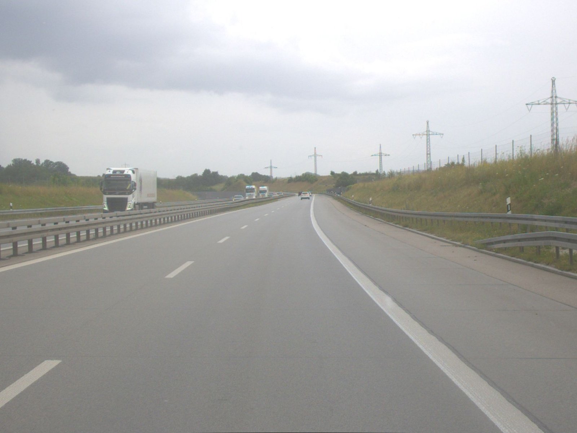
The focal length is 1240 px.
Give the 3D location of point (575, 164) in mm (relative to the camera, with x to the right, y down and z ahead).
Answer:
(10702, -1929, 46037)

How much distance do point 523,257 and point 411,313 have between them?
1413cm

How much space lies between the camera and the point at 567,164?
46102 mm

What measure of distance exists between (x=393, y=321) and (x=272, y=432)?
7425mm

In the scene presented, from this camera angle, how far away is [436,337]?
13457 mm

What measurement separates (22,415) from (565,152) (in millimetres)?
41560

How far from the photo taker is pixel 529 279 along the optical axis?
23293mm

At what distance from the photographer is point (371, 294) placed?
19141 millimetres

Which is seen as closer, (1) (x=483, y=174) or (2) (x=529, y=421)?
(2) (x=529, y=421)

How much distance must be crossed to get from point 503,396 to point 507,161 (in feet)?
167

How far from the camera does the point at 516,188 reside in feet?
161

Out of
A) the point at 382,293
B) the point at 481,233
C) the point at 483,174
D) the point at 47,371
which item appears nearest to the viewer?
the point at 47,371

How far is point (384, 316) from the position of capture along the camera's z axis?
51.9ft

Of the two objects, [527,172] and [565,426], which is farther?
[527,172]

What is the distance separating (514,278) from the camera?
23.4m

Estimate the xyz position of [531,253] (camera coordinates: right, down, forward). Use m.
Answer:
(5.81, 0.88, 29.61)

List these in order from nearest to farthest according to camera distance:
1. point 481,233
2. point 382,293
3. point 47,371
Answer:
point 47,371, point 382,293, point 481,233

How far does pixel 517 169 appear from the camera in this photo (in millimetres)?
54937

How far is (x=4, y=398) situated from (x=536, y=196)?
3743cm

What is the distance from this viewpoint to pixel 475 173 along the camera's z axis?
65.8 m

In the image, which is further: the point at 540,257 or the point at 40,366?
the point at 540,257

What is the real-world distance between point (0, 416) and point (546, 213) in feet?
116

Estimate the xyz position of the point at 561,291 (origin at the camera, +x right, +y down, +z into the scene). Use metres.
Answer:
(4.45, 1.21, 20.10)
